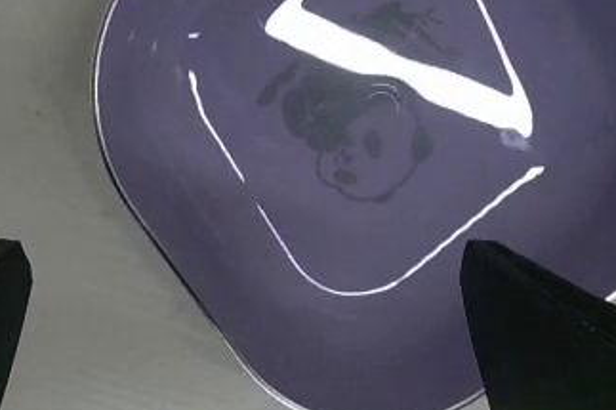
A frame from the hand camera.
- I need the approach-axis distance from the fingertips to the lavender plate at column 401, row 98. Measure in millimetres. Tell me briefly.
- That'd be 70 mm.
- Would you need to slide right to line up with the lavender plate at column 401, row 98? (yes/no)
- Yes.
